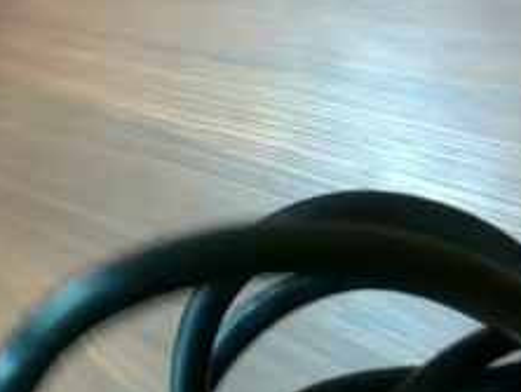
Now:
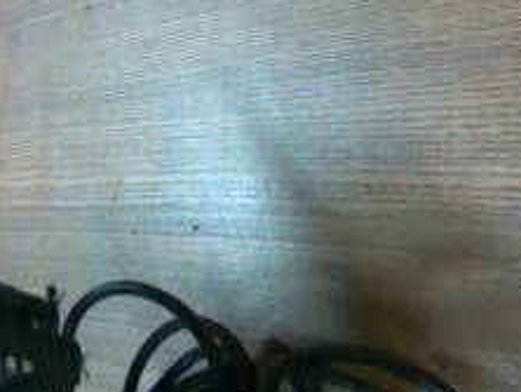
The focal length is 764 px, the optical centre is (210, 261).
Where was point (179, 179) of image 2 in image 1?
[448, 193]
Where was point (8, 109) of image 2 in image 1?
[272, 63]
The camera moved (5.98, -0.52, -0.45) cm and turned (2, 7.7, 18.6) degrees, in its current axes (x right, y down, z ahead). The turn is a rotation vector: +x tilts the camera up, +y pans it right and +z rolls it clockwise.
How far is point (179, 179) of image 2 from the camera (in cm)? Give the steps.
Same point in image 1: (448, 193)
Lens distortion: small
Corrected for the turn = (448, 193) rotated by (-2, -7.7, -18.6) degrees = (312, 167)
Disparity in x = 312 - 179 = 133 px
Pixels from centre = 312 - 210 = 102 px
Depth = (focal length × move right - pixels from centre × move ahead) / disparity = (764 × 5.98 - 102 × (-0.45)) / 133 = (4568.72 - (-45.9)) / 133 = 4614.62 / 133 = 34.7 cm
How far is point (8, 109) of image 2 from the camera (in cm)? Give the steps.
Same point in image 1: (272, 63)
Lens distortion: small
Corrected for the turn = (272, 63) rotated by (-2, -7.7, -18.6) degrees = (109, 97)
Disparity in x = 109 - 8 = 101 px
Pixels from centre = 109 - 210 = -101 px
Depth = (focal length × move right - pixels from centre × move ahead) / disparity = (764 × 5.98 - (-101) × (-0.45)) / 101 = (4568.72 - 45.45) / 101 = 4523.27 / 101 = 44.8 cm
